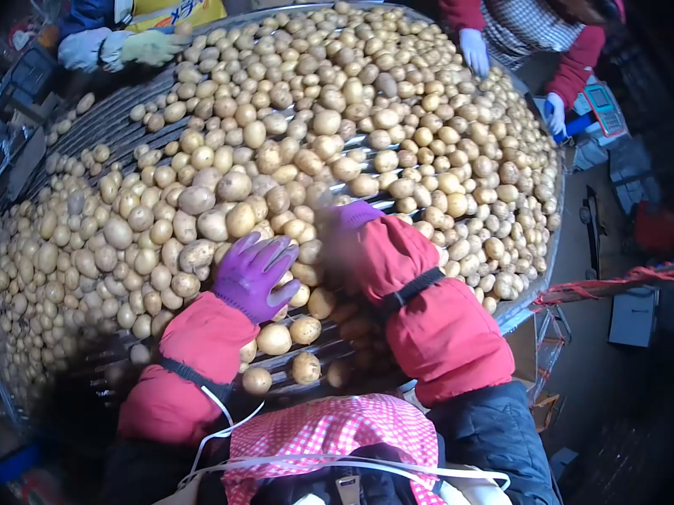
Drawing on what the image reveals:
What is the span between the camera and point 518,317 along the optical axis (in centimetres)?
48.4

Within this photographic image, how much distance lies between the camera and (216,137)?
0.436m

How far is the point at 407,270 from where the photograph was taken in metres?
0.300

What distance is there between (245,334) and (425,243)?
0.885 ft

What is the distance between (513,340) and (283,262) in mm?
529

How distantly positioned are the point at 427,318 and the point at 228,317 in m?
0.243

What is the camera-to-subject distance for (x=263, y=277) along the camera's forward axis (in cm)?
34.1

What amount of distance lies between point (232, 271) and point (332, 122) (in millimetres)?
314

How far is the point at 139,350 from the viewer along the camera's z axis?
361mm

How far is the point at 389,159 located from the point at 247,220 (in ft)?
0.977

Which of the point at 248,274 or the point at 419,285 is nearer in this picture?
the point at 419,285

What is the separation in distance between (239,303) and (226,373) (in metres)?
0.102

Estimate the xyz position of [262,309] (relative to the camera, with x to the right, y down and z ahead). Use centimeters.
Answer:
(-10.5, 8.1, 35.0)

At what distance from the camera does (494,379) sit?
8.43 inches

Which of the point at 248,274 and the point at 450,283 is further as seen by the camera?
the point at 248,274

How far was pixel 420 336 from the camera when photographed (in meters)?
0.264

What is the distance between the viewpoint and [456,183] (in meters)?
0.495

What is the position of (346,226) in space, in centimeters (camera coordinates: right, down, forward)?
(1.4, -3.8, 37.5)

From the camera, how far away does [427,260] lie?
301 millimetres

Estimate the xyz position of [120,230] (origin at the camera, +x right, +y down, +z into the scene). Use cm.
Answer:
(-35.6, -3.9, 31.8)
